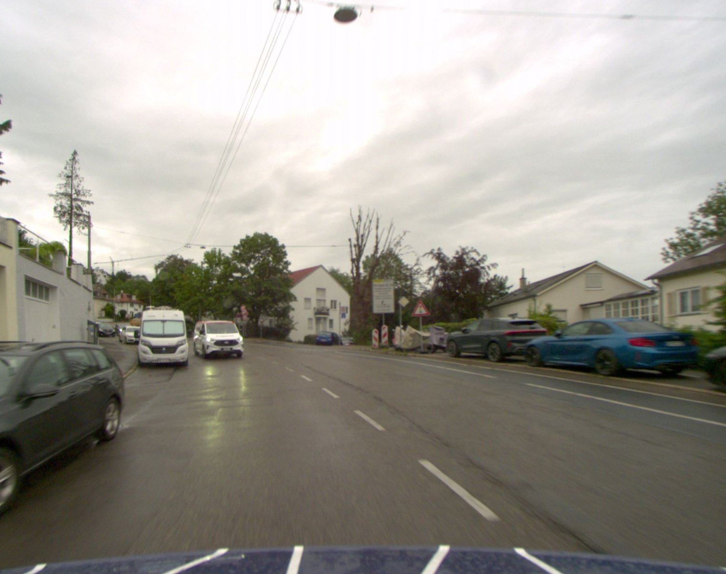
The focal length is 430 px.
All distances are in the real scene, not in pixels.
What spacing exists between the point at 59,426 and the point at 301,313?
5238 cm

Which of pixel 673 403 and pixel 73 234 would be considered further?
pixel 73 234

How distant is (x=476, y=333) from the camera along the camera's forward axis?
17.0 metres

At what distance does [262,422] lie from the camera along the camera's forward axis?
726 centimetres

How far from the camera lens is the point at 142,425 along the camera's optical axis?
7.12 meters

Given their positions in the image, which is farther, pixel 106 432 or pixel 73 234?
pixel 73 234

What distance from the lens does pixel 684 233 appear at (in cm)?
3480

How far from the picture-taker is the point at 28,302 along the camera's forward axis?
1164 cm

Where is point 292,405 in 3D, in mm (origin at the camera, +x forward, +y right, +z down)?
(8862, -1560, 2524)

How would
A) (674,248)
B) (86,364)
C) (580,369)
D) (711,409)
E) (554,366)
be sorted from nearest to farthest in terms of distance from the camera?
1. (86,364)
2. (711,409)
3. (580,369)
4. (554,366)
5. (674,248)

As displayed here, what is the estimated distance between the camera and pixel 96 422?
515 cm

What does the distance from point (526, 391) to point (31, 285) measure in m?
14.1

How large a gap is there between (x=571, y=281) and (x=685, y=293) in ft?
36.1

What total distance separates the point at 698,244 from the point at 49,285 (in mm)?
39229

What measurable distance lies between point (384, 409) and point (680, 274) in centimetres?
2495

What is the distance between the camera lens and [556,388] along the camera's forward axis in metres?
11.0

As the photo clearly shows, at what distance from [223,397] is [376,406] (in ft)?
12.9

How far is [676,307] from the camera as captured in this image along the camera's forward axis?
27.6 meters

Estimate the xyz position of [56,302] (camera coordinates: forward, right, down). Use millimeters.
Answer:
(13401, -10580, 486)

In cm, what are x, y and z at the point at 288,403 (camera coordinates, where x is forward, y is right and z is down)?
(904, -169, 253)

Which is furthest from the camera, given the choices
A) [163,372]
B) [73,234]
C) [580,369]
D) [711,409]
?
[73,234]

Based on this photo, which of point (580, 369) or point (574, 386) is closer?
point (574, 386)

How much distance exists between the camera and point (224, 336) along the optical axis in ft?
68.2
